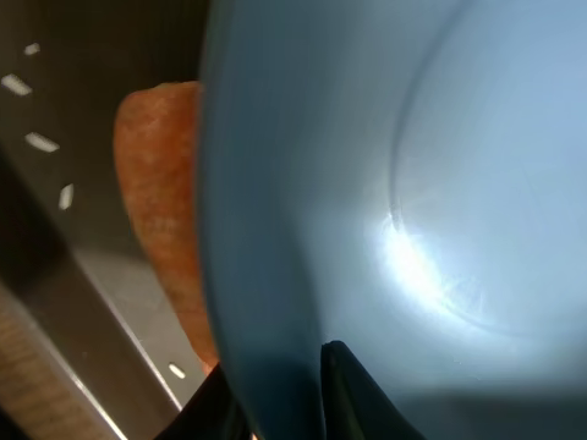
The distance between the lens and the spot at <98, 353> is 12 cm.
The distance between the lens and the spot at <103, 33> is 9 cm.
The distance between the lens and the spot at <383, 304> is 11 cm.
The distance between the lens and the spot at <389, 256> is 11 cm.
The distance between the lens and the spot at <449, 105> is 10 cm.
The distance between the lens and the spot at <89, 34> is 9 cm.
